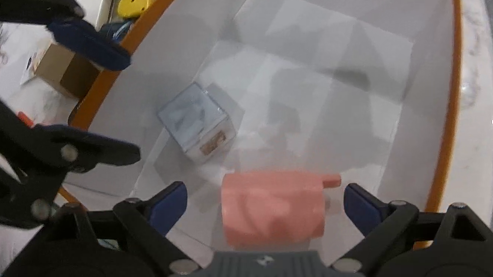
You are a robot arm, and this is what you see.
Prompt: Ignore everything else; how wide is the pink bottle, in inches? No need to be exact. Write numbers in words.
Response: Three inches

